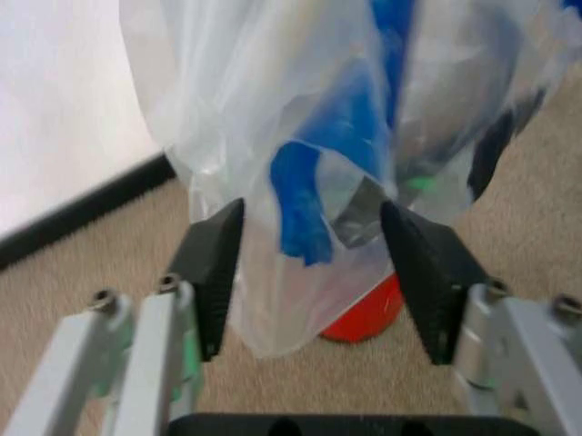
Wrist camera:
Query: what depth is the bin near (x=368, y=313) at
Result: 34.4 centimetres
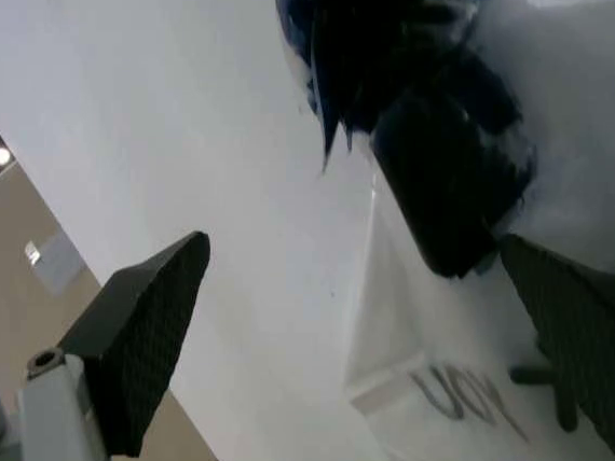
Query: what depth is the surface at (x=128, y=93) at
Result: 32.8 centimetres
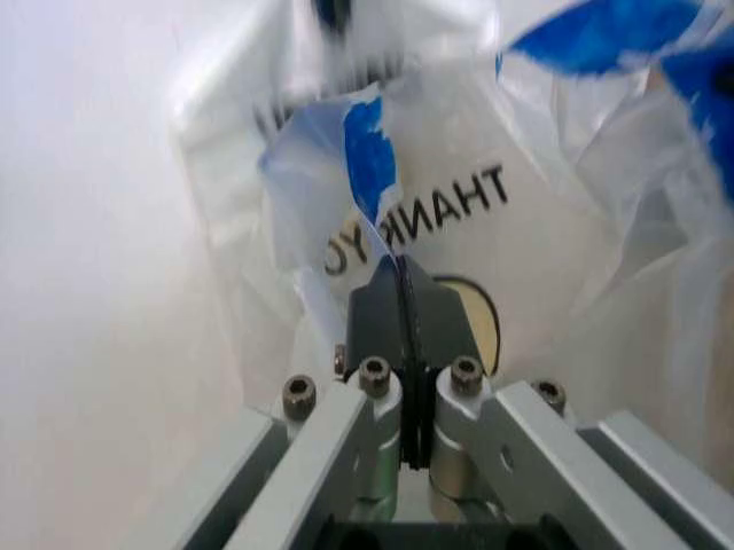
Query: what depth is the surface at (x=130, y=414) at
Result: 36.8 centimetres
